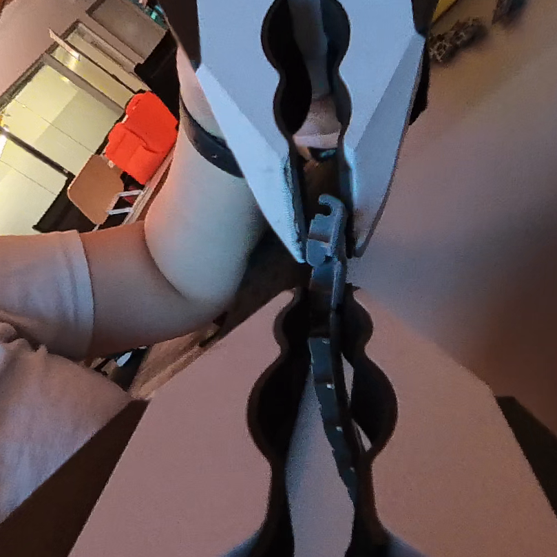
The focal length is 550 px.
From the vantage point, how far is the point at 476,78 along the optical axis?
0.312 metres

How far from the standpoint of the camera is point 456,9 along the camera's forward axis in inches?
16.10

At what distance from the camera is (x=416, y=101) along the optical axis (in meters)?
0.202

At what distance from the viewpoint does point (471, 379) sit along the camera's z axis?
95 mm

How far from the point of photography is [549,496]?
0.070 m

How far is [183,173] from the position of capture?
0.394m
